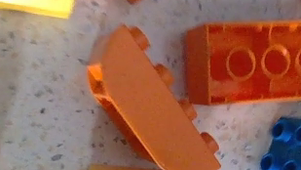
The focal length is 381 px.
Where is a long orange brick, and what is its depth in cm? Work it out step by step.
Location: (264, 61)
Edges: (264, 23), (267, 100)
Size in the image = √((267 - 264)² + (100 - 23)²) = 77 px
Physical size ≈ 3.1 cm
Depth = focal length · physical size / size in the image = 381 · 3.1 / 77 = 15.3 cm
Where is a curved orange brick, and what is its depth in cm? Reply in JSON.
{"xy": [147, 101], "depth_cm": 13.2}
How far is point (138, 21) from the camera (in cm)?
15.9
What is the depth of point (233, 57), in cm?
15.2
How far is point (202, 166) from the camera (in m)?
0.140
